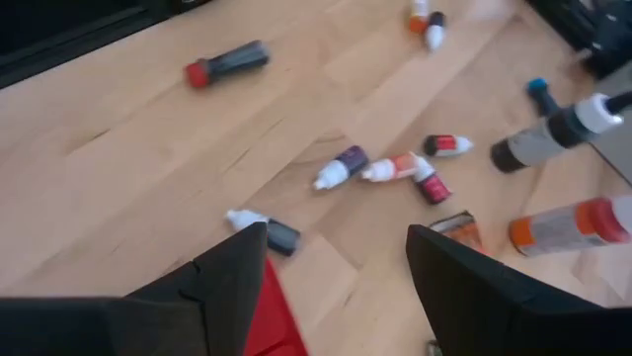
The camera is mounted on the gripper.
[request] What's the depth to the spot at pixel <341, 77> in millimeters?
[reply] Approximately 288 mm.
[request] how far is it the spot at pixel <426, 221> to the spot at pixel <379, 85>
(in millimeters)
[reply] Straight line: 132 mm.
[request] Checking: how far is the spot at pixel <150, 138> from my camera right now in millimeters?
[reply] Roughly 212 mm.
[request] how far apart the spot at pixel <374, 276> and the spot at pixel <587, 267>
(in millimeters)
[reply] I get 239 mm.
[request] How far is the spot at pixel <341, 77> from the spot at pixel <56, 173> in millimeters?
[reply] Best guess: 221 mm.
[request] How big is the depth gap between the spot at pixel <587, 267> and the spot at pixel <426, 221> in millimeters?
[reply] That's about 47 mm.
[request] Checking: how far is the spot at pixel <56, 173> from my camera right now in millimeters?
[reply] Somewhere near 186 mm.
